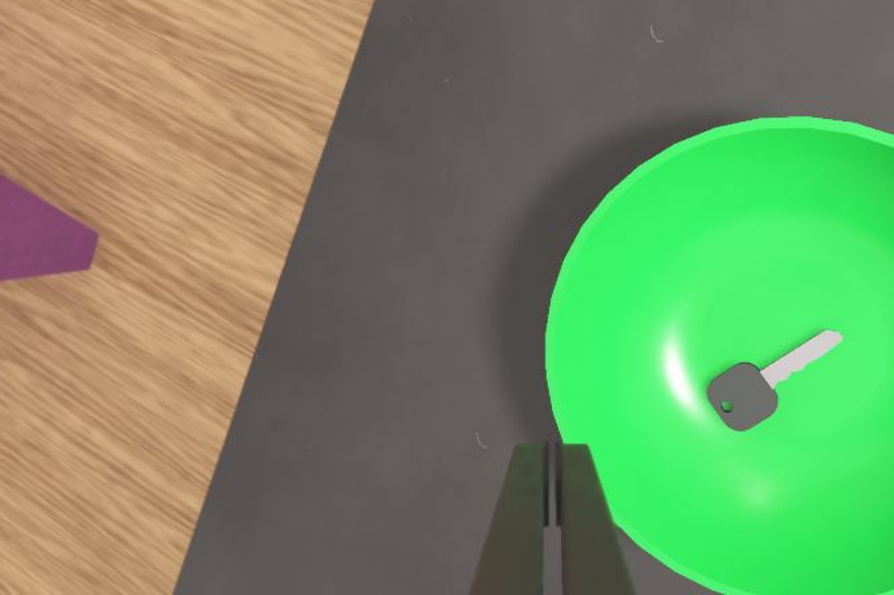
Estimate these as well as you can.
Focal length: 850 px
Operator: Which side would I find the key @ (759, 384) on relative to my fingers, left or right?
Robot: right
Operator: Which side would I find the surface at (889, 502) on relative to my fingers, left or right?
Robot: right
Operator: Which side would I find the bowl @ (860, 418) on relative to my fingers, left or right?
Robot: right
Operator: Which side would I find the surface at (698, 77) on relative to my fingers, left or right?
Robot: right
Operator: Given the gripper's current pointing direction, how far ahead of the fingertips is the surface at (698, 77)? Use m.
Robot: 0.155 metres
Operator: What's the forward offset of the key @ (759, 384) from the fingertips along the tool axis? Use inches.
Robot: 5.3 inches
